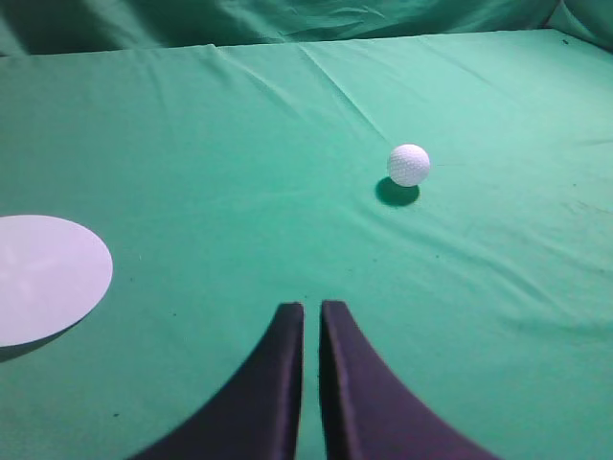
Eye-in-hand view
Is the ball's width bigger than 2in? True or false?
false

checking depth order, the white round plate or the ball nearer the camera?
the white round plate

